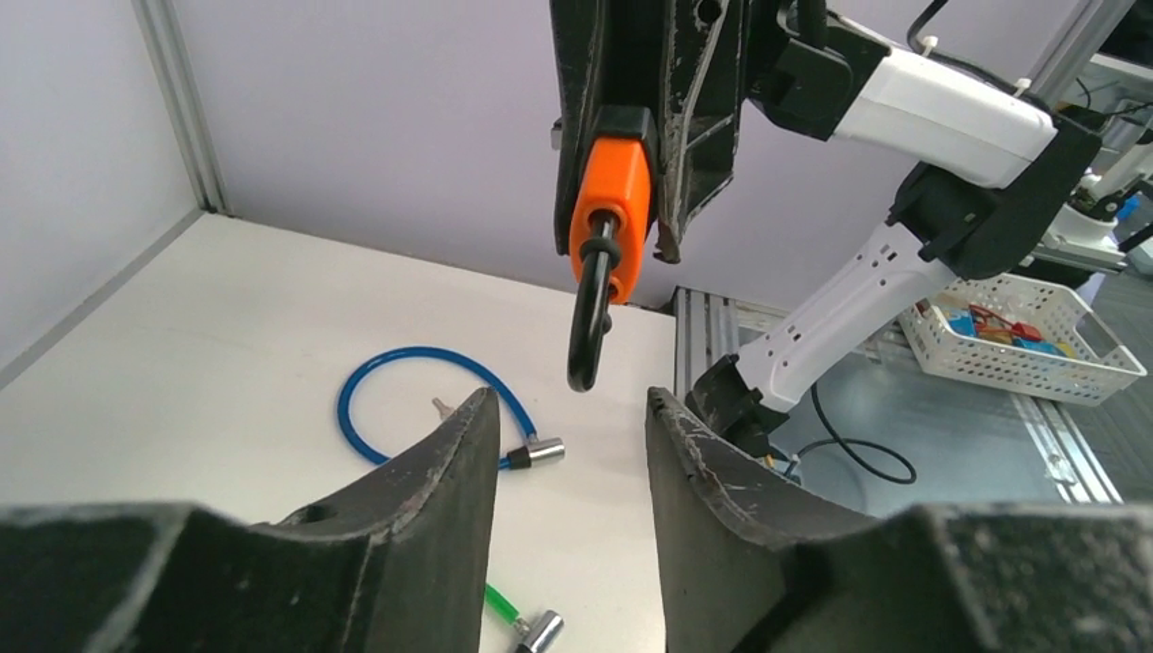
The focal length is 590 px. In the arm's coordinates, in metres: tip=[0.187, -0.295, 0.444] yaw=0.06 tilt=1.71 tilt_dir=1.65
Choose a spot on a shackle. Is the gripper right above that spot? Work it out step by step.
Shackle: at (589, 327)
Spot straight below the gripper: (573, 398)
Gap right in the image ≈ 0.000 m
Gap up in the image ≈ 0.004 m
Image right, in the arm's axes = (cos(yaw), sin(yaw)) = (cos(0.06), sin(0.06)) = (0.998, 0.060)
Image up, in the arm's axes = (-sin(yaw), cos(yaw)) = (-0.060, 0.998)
Move = gap right × image right + gap up × image up = 0.000 × (0.998, 0.060) + 0.004 × (-0.060, 0.998) = (0.000, 0.004) m
New position = tip + move = (0.187, -0.295) + (0.000, 0.004) = (0.187, -0.291) m
Distance to move = √(0.000² + 0.004²) = 0.004 m
Lined up (within 0.02 m)? 0.004 < 0.02, so yes
